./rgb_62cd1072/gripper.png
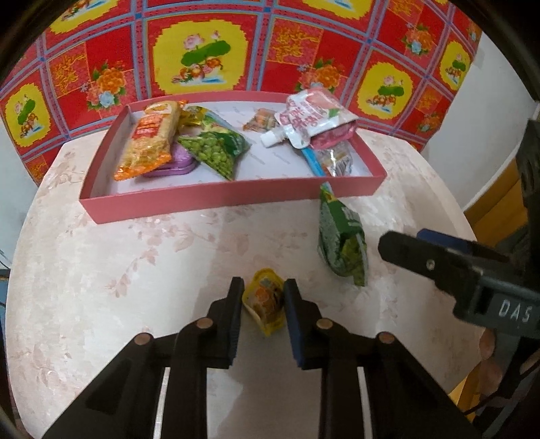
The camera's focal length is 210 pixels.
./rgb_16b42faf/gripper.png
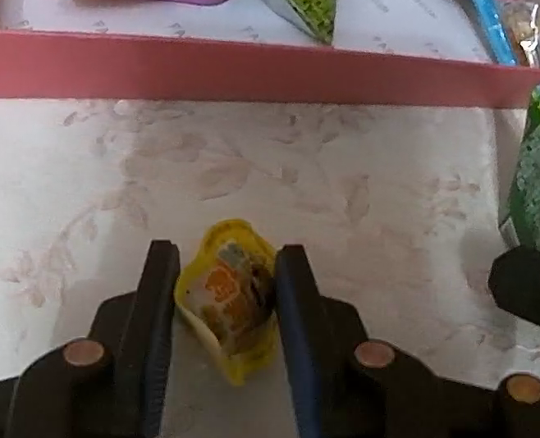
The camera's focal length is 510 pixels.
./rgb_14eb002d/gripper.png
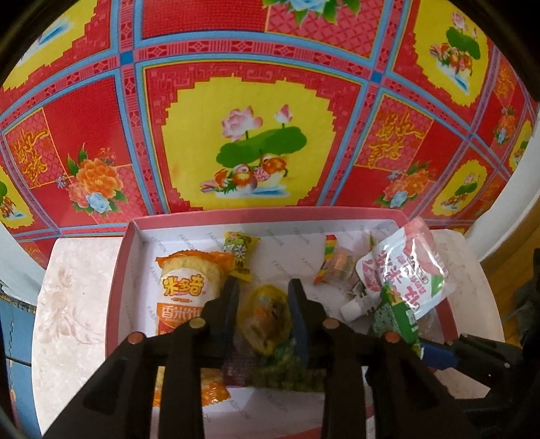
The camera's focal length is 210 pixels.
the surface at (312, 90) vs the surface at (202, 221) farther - The surface at (202, 221)
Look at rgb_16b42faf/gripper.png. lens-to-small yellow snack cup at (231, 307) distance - 109 millimeters
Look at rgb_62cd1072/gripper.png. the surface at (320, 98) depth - 180 millimeters
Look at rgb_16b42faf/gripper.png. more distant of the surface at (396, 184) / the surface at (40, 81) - The surface at (396, 184)
